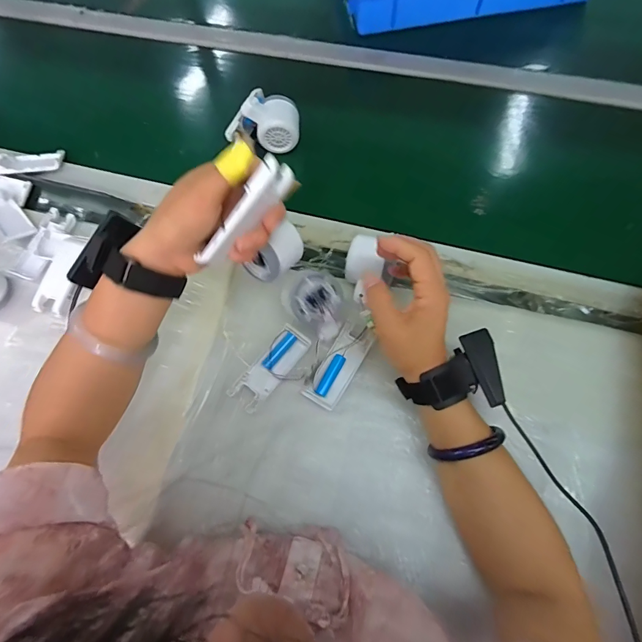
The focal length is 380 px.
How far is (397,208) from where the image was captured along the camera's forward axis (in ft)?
2.581

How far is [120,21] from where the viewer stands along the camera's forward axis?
2.376 ft

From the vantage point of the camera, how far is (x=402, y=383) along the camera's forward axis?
36.3 centimetres

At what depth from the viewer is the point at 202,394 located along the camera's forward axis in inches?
16.92

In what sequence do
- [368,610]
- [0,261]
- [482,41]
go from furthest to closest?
1. [482,41]
2. [0,261]
3. [368,610]

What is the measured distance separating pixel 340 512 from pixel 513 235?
531 millimetres

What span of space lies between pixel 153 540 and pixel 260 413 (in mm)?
158

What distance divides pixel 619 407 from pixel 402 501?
9.29 inches

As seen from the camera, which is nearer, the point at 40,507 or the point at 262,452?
the point at 40,507

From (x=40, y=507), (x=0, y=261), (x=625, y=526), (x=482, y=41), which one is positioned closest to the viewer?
(x=40, y=507)

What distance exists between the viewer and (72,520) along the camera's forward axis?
0.255 m

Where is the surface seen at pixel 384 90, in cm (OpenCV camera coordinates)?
(12.3, -44.4, 72.4)

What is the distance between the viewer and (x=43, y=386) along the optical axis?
0.317 m

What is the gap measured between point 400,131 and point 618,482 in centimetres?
67.1

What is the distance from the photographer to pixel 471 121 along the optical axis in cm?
68.0

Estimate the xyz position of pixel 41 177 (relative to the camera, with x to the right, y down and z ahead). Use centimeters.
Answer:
(-41.9, -21.6, 56.3)

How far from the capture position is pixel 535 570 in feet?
0.968

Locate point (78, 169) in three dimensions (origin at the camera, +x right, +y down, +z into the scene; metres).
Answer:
(-0.369, -0.231, 0.571)

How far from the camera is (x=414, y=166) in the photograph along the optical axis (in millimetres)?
756

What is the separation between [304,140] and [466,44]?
1.123 feet

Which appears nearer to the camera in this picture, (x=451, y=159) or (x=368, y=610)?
(x=368, y=610)

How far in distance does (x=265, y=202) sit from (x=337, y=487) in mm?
292

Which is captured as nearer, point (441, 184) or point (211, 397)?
point (211, 397)
